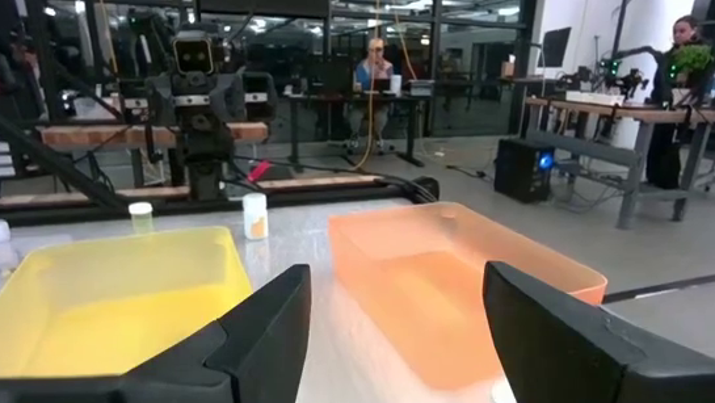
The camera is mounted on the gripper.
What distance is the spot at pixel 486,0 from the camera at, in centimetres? 468.0
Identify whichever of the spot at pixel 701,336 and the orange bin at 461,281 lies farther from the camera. spot at pixel 701,336
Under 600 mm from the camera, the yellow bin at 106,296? yes
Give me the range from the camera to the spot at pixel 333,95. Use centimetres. 391.9
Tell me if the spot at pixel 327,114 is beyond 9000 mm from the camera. no
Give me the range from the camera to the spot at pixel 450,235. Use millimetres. 577
